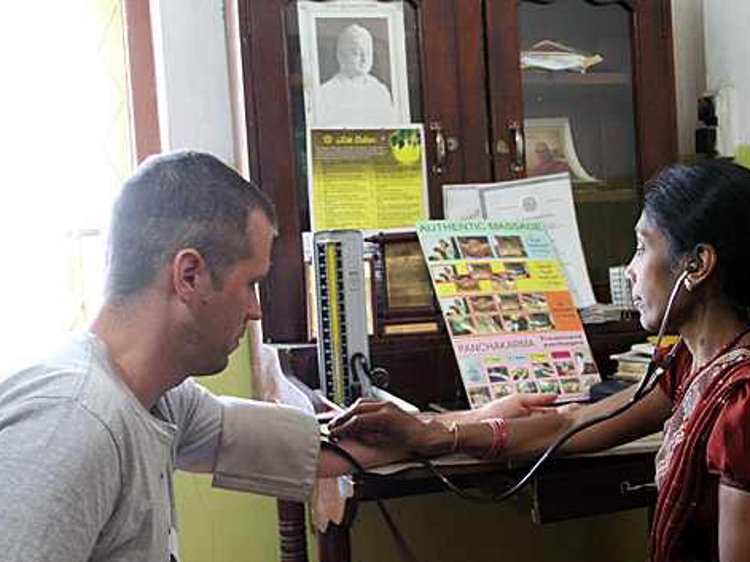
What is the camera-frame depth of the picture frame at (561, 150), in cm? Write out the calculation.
Opposite edges: (527, 176), (594, 176)
Real size parallel to the image plane ~ 15.7 cm
Apparent size = 594 - 527 = 67 px
Focal length ~ 920 px
Depth = focal length * real size / apparent size = 920 * 15.7 / 67 = 215.6 cm
